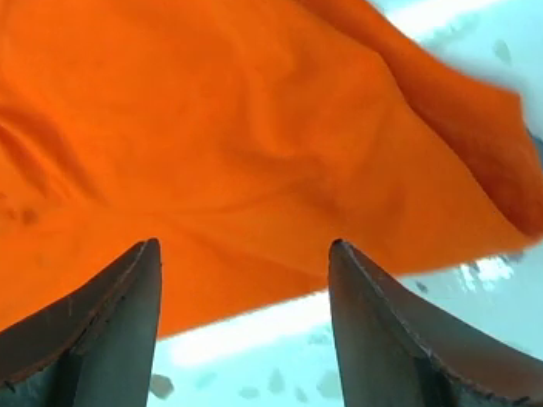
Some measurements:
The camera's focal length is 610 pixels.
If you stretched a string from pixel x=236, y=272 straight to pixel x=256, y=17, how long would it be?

Around 11.2 cm, point to point.

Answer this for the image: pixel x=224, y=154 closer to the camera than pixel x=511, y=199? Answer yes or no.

No.

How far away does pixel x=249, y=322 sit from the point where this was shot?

Roughly 29.3 cm from the viewpoint.

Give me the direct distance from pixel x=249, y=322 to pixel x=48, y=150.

~13.2 cm

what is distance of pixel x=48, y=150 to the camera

Close to 30.0 cm.

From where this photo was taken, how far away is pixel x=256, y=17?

24.5 cm.

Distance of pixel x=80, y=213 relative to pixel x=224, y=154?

It comes to 8.9 cm.

